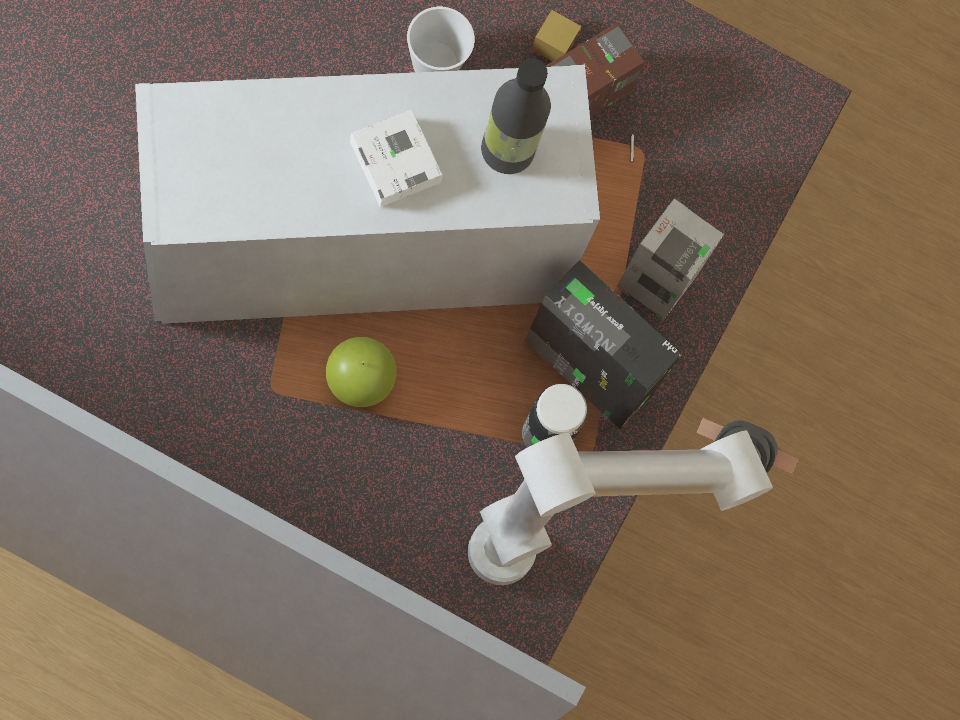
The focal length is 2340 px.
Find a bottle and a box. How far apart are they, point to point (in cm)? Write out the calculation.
Bottle: pixel (517, 119), depth ≈ 242.1 cm
Box: pixel (396, 158), depth ≈ 253.2 cm
Offset across the image ≈ 13.3 cm
Depth offset = 253.2 - 242.1 = 11.1 cm
Straight-line distance = sqrt(offset across the image^2 + depth offset^2) = sqrt(13.3^2 + 11.1^2) = 17.3 cm
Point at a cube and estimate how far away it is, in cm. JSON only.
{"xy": [556, 36], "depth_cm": 292.0}
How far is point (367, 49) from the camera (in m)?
2.937
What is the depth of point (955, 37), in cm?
387.3
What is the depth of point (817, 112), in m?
2.974
